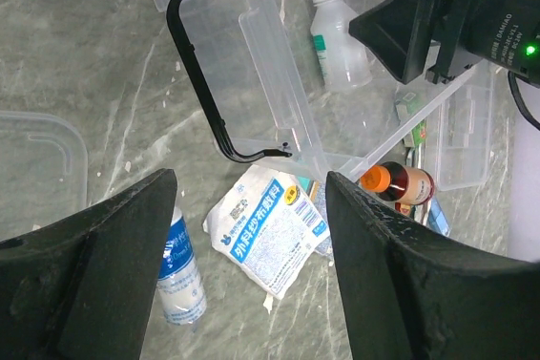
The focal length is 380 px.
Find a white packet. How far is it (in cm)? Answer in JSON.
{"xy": [270, 231], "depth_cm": 32.3}
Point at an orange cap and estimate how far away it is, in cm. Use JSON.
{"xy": [375, 179], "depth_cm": 39.5}
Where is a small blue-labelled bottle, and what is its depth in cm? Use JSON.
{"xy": [177, 264], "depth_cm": 25.7}
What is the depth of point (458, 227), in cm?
58.4
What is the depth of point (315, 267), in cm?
38.8
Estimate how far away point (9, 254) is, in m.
0.07
